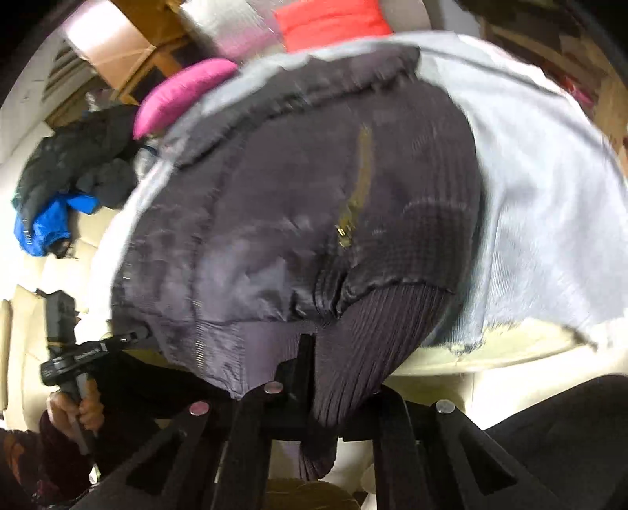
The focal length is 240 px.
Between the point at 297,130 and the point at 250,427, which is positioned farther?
the point at 297,130

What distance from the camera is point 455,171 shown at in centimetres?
12.7

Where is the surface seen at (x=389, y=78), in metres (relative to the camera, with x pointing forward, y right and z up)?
(0.201, 0.084, 0.230)

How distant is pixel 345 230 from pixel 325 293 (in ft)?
0.139

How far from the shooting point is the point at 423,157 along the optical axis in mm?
143

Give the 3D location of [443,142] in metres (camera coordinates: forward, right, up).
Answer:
(0.139, 0.092, 0.098)

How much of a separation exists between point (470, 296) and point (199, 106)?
855mm

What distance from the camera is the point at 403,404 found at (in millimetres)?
69

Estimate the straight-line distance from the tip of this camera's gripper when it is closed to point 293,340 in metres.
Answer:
0.024

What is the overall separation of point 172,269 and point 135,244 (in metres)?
0.159

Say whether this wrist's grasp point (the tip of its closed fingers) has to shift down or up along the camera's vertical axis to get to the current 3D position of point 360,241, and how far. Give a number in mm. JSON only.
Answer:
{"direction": "up", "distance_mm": 57}

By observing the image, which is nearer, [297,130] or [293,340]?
[293,340]

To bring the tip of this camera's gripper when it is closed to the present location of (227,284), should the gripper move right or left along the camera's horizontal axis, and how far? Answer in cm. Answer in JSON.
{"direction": "left", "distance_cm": 7.0}

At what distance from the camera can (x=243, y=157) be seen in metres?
0.242

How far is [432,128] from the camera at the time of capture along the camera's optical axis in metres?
0.148

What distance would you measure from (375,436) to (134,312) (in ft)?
1.083

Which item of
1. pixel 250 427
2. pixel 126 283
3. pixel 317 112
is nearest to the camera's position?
pixel 250 427

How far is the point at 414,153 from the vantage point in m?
0.147

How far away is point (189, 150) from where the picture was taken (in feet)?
1.114

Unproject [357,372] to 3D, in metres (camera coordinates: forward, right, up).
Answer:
(0.080, 0.014, -0.034)

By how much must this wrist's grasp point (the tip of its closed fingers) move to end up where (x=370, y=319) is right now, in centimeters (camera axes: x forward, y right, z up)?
(-3.4, 2.0, 1.9)

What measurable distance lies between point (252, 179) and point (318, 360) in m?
0.183

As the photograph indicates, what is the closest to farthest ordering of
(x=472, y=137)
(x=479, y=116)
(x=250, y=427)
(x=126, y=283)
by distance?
1. (x=250, y=427)
2. (x=472, y=137)
3. (x=479, y=116)
4. (x=126, y=283)

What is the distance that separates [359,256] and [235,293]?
0.095m

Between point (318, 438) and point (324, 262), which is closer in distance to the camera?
point (318, 438)

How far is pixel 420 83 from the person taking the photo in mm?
184

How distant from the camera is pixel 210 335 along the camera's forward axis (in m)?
0.197
